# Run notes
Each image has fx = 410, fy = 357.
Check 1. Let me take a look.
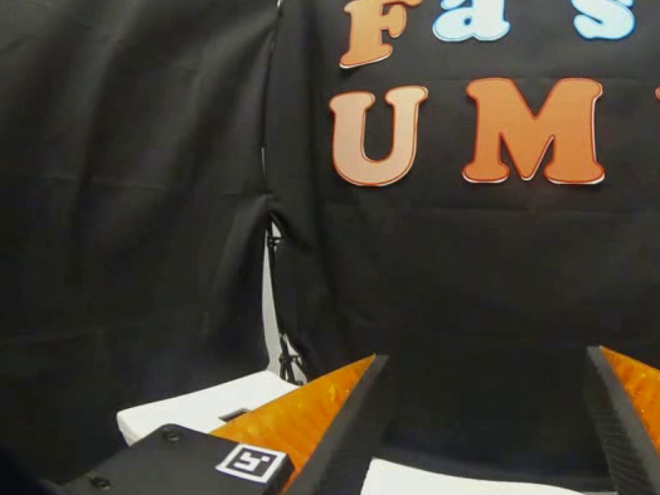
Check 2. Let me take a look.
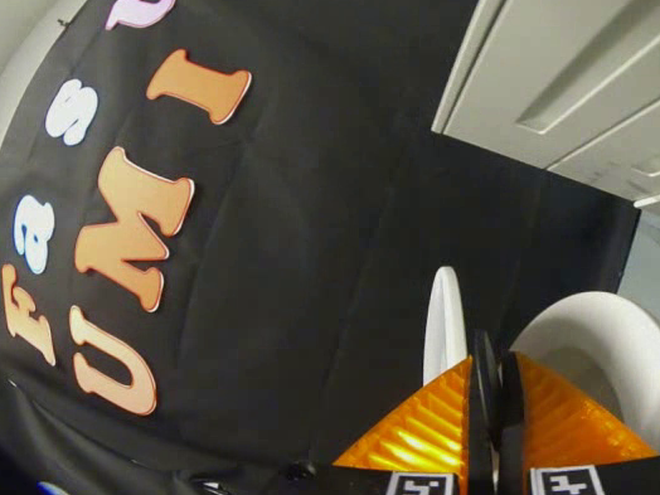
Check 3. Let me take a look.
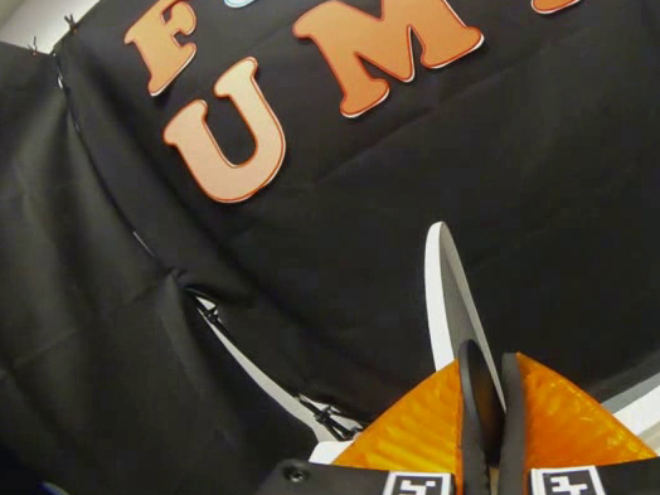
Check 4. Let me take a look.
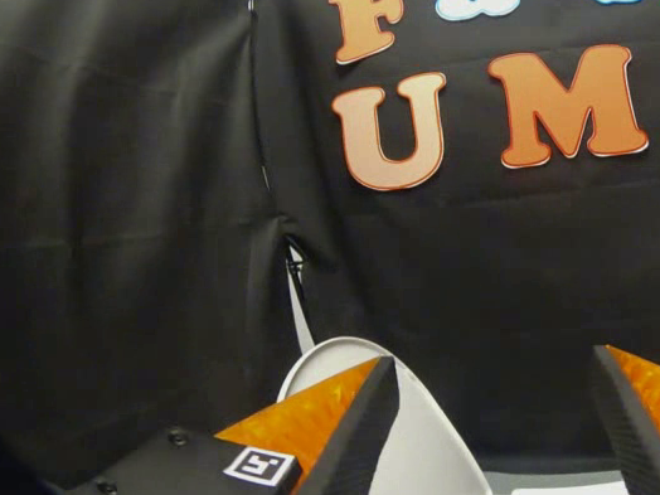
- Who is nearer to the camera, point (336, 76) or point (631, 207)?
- point (631, 207)
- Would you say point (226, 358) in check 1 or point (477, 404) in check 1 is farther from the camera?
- point (226, 358) in check 1
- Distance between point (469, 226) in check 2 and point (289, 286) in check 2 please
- 47.1 centimeters
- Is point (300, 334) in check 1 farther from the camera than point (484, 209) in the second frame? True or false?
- true
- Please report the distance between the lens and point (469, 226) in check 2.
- 96.3 centimeters
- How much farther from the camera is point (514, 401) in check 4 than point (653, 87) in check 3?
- 32.1 centimeters
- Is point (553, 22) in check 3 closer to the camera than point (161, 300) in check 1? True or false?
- true
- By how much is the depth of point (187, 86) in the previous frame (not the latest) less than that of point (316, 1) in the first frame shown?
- 30.3 centimeters
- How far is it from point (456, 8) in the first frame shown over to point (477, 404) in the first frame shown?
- 141.0 centimeters
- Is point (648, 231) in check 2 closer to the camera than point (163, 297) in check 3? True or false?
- true
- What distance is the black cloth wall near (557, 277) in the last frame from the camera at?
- 88.6 centimeters
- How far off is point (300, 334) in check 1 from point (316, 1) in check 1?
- 139.1 centimeters
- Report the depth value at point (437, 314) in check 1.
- 112.5 centimeters
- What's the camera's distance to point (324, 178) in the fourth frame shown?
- 120.3 centimeters
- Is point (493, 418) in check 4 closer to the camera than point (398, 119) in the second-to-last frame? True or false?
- false
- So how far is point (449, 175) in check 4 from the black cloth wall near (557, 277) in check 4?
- 40.2 centimeters
